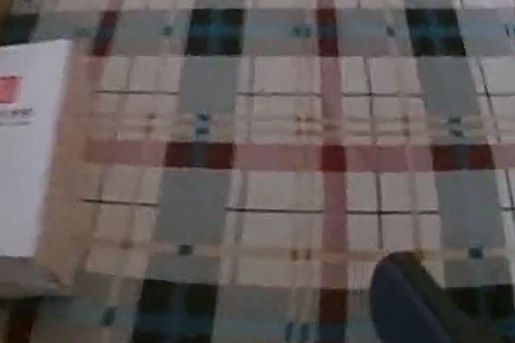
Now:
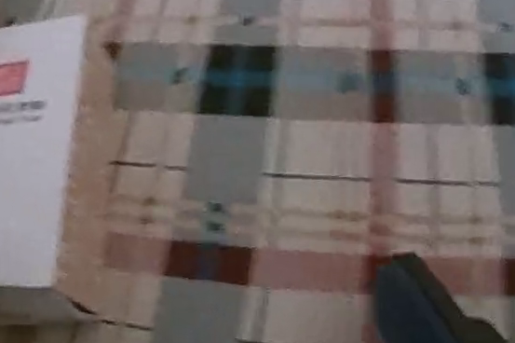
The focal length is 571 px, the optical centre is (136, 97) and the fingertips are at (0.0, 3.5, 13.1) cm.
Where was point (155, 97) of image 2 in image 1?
[150, 46]
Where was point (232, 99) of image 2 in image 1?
[211, 44]
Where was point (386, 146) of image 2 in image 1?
[332, 72]
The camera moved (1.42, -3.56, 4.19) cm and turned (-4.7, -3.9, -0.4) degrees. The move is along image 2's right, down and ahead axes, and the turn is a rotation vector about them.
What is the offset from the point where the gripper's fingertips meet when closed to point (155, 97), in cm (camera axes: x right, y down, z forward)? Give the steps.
In image 1: (150, 46)
Lens distortion: small
Without the rotation = (150, 46) rotated by (4.7, 3.9, 0.4) degrees = (190, -2)
Shift in y = -2 - 97 = -99 px
Pixels from centre = -2 - 97 = -99 px
Depth = (focal length * move down - pixels from centre * move ahead) / shift = (571 * (-3.56) - (-99) * 4.19) / (-99) = (-2032.76 - (-414.81)) / (-99) = -1617.95 / (-99) = 16.3 cm
Right of the camera = (x - centre x) * depth / focal length = (155 - 136) * 16.3 / 571 = 0.5 cm
Down from the camera = (y - centre y) * depth / focal length = (97 - 97) * 16.3 / 571 = 0.0 cm
Offset = (right, down, depth) - fingertips = (0.5, 0.0, 16.3) - (0.0, 3.5, 13.1) = (0.5, -3.5, 3.2) cm
If I closed now, would that point be between the fingertips? no
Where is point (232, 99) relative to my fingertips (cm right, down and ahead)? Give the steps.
In image 1: (211, 44)
Lens distortion: small
Without the rotation = (211, 44) rotated by (4.7, 3.9, 0.4) degrees = (253, -4)
Shift in y = -4 - 99 = -103 px
Pixels from centre = -4 - 97 = -101 px
Depth = (focal length * move down - pixels from centre * move ahead) / shift = (571 * (-3.56) - (-101) * 4.19) / (-103) = (-2032.76 - (-423.19)) / (-103) = -1609.57 / (-103) = 15.6 cm
Right of the camera = (x - centre x) * depth / focal length = (232 - 136) * 15.6 / 571 = 2.6 cm
Down from the camera = (y - centre y) * depth / focal length = (99 - 97) * 15.6 / 571 = 0.1 cm
Offset = (right, down, depth) - fingertips = (2.6, 0.1, 15.6) - (0.0, 3.5, 13.1) = (2.6, -3.4, 2.5) cm
If I closed now, would that point be between the fingertips? no
